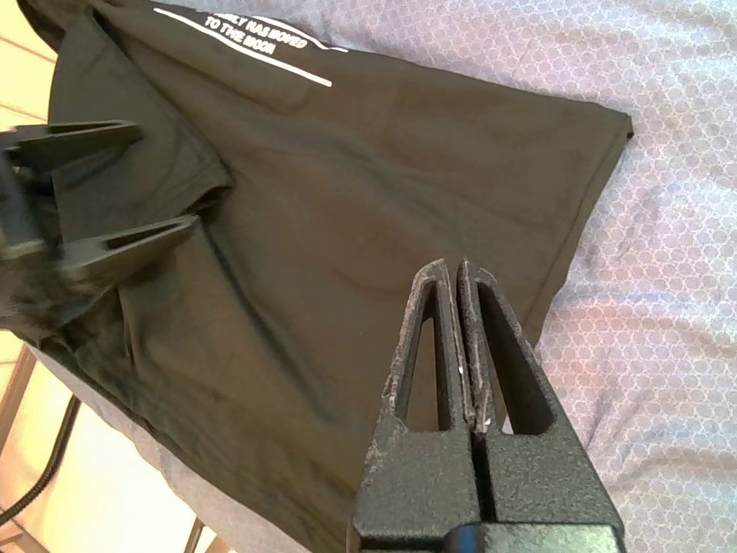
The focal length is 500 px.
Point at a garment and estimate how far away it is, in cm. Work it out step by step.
Pixel: (361, 163)
Edges: (216, 484), (331, 47)
Span in the image = √((331 − 216)² + (484 − 47)²) = 452 px
True span ≈ 31.0 cm
Distance from the camera = focal length × true span ÷ span in the image = 500 × 31.0 ÷ 452 = 34.3 cm
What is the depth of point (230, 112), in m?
0.366
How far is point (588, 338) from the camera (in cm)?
27.0
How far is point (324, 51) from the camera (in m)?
0.338
